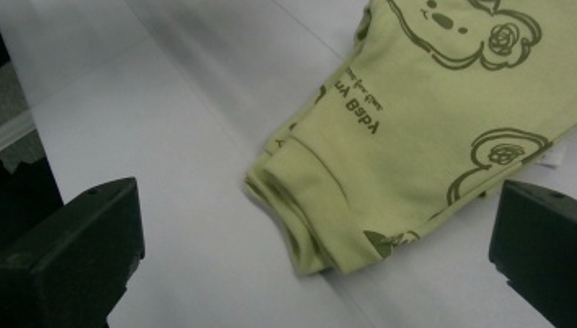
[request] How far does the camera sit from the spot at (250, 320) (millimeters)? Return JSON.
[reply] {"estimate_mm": 171}
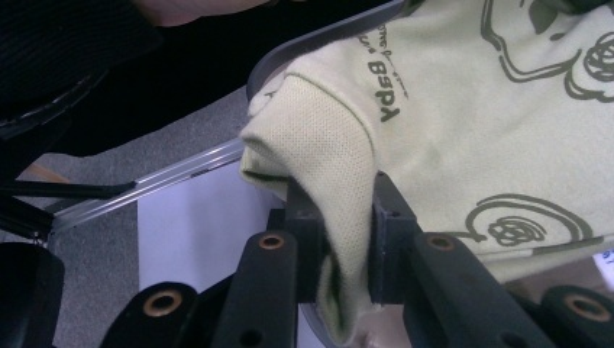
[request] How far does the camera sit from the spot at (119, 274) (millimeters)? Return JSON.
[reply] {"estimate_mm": 1006}
